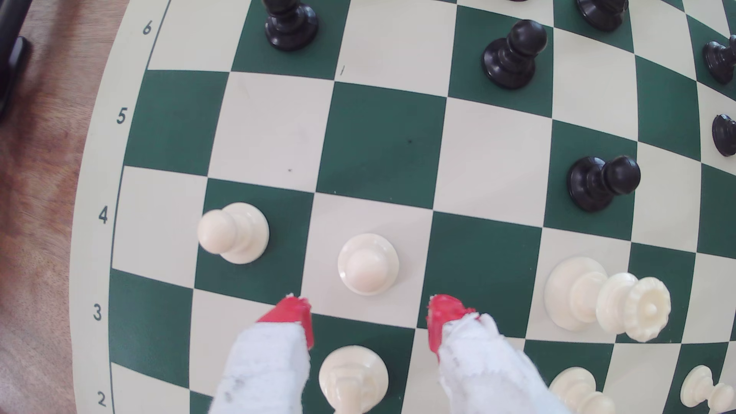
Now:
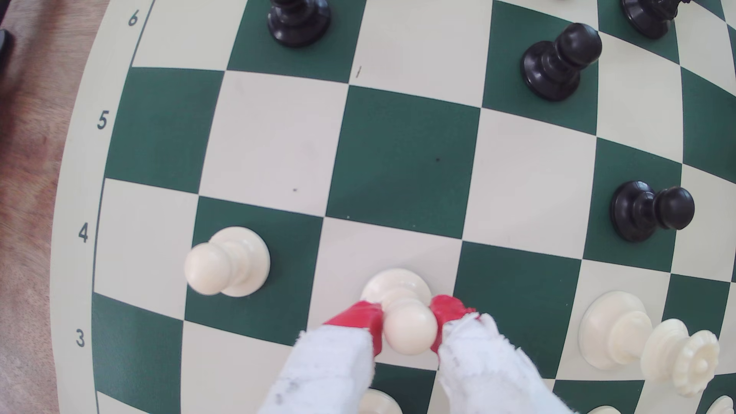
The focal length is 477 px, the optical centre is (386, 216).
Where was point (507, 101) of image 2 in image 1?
[470, 91]
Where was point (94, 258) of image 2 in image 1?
[112, 237]
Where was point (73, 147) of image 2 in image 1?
[93, 140]
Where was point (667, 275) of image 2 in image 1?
[628, 243]
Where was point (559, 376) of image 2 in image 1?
[528, 336]
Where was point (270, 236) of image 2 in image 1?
[269, 210]
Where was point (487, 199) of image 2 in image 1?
[454, 175]
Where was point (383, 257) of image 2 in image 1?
[365, 225]
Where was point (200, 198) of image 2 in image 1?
[209, 180]
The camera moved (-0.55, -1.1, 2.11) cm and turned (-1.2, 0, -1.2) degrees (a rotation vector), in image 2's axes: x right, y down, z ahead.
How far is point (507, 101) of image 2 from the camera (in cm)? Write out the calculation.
Same point in image 1: (470, 91)
Lens distortion: too large to triangulate
Depth ≈ 12.5 cm
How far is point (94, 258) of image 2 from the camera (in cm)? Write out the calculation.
Same point in image 1: (112, 237)
Lens distortion: too large to triangulate
Depth ≈ 12.2 cm
